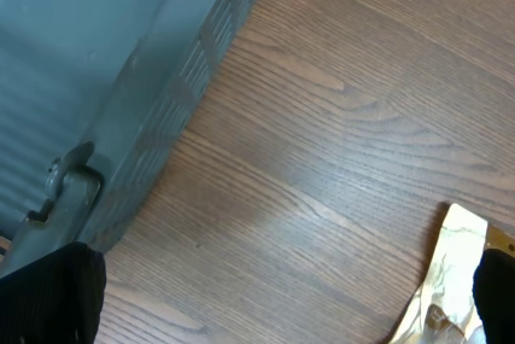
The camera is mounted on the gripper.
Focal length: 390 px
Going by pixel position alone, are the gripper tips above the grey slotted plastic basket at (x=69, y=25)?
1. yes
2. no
2. no

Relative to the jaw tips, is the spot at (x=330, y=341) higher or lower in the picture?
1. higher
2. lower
2. lower

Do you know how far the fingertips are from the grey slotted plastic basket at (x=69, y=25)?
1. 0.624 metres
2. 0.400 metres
2. 0.400 metres

